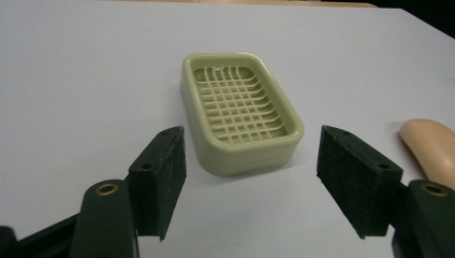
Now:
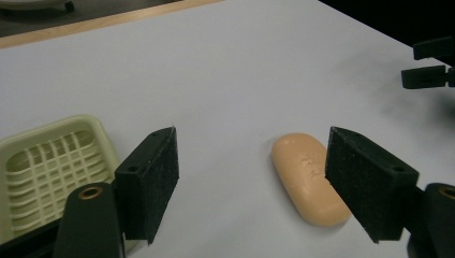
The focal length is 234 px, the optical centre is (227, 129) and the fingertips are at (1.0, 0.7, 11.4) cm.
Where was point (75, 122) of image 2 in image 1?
[242, 57]
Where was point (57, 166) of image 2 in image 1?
[226, 86]
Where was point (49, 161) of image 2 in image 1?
[220, 82]
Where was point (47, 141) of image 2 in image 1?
[219, 66]
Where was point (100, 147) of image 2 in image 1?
[263, 81]
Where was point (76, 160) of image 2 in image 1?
[240, 87]
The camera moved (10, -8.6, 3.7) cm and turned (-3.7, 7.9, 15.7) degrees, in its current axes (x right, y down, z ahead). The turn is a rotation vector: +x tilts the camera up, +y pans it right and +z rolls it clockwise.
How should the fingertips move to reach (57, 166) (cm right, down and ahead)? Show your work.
Match in image 1: (226, 86)
Lens distortion: small
With the camera's turn undone = (226, 86) rotated by (3.7, -7.9, -15.7) degrees = (180, 76)
Parallax in x = 180 - 57 = 123 px
Pixels from centre = 180 - 227 = -47 px
Depth = (focal length · move right - pixels from centre · move ahead) / parallax = (234 · 10 - (-47) · 3.7) / 123 = (2340 - (-173.9)) / 123 = 2513.9 / 123 = 20.4 cm
Right of the camera ≈ -15.0 cm
Down from the camera ≈ 3.3 cm
From the fingertips = (right, down, depth) - fingertips = (-15.0, 3.3, 20.4) - (1.0, 0.7, 11.4) = (-16.0, 2.6, 9.0) cm
Would the fingertips close on that exact spot? no
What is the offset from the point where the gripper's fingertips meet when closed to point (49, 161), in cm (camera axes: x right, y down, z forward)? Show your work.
Match in image 1: (220, 82)
Lens distortion: small
With the camera's turn undone = (220, 82) rotated by (3.7, -7.9, -15.7) degrees = (172, 74)
Parallax in x = 172 - 49 = 123 px
Pixels from centre = 172 - 227 = -55 px
Depth = (focal length · move right - pixels from centre · move ahead) / parallax = (234 · 10 - (-55) · 3.7) / 123 = (2340 - (-203.5)) / 123 = 2543.5 / 123 = 20.7 cm
Right of the camera ≈ -15.9 cm
Down from the camera ≈ 2.9 cm
From the fingertips = (right, down, depth) - fingertips = (-15.9, 2.9, 20.7) - (1.0, 0.7, 11.4) = (-16.9, 2.2, 9.3) cm
Would the fingertips close on that exact spot? no
